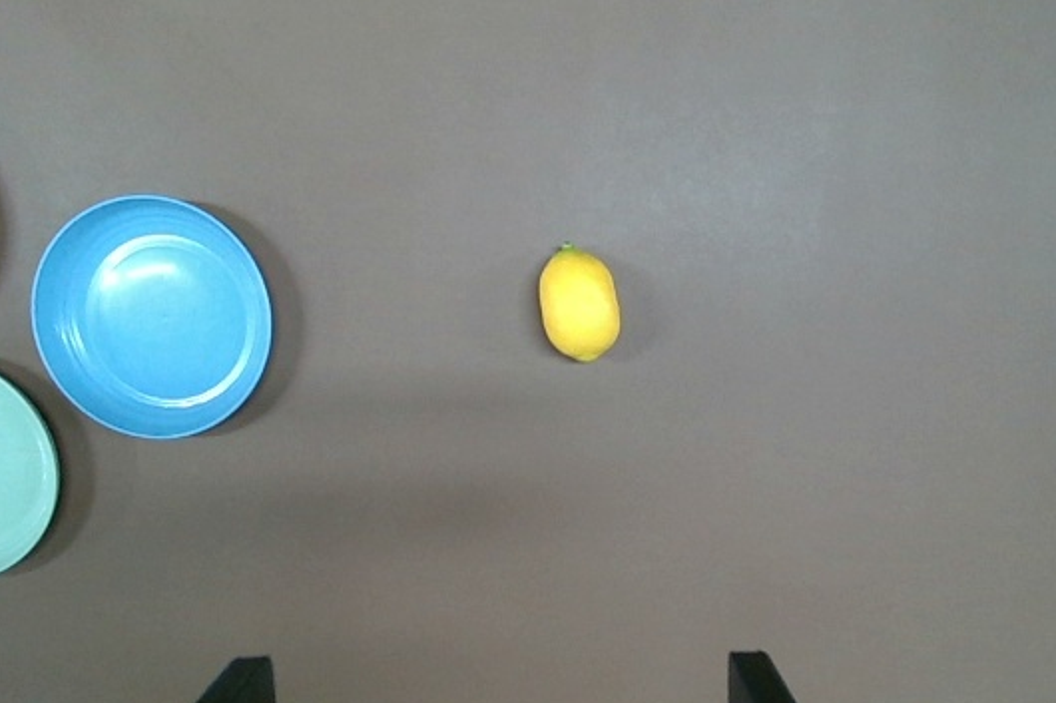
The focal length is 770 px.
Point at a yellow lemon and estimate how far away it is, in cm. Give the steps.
Position in the image: (578, 291)
Endpoints: (579, 249), (579, 359)
Size in pixels = 359 - 249 = 110 px
Actual size ≈ 8.3 cm
Distance = focal length · actual size / size in pixels = 770 · 8.3 / 110 = 58.1 cm
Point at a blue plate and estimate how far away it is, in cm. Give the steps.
Position in the image: (148, 295)
Endpoints: (151, 196), (151, 437)
Size in pixels = 437 - 196 = 241 px
Actual size ≈ 19.7 cm
Distance = focal length · actual size / size in pixels = 770 · 19.7 / 241 = 62.9 cm
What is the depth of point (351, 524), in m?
0.665
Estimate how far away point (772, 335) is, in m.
0.631
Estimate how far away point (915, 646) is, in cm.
66.5
